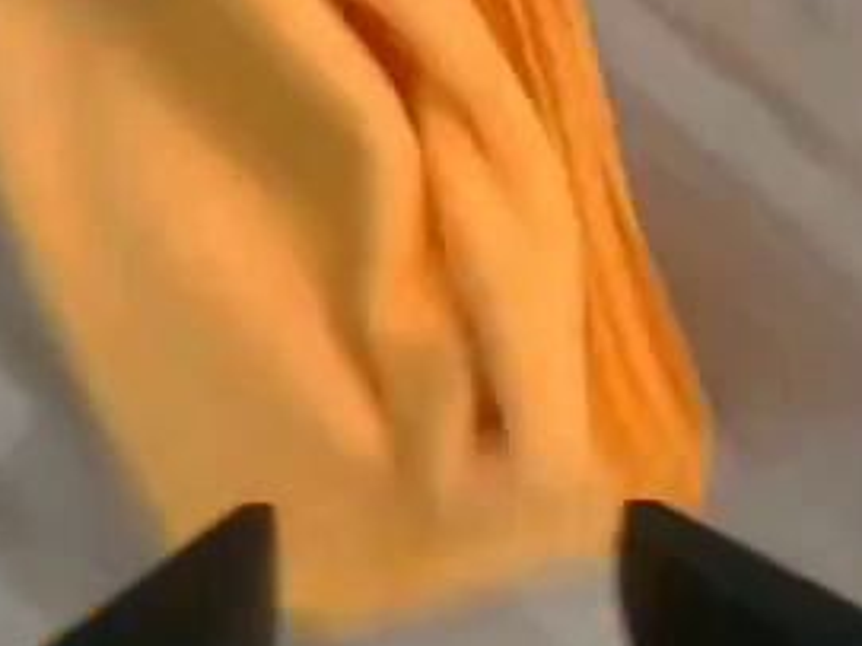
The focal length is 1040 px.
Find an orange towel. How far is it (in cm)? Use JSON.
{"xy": [268, 65], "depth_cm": 16.1}
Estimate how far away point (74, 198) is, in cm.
18.1
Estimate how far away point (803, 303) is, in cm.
15.8
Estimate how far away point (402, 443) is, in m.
0.165
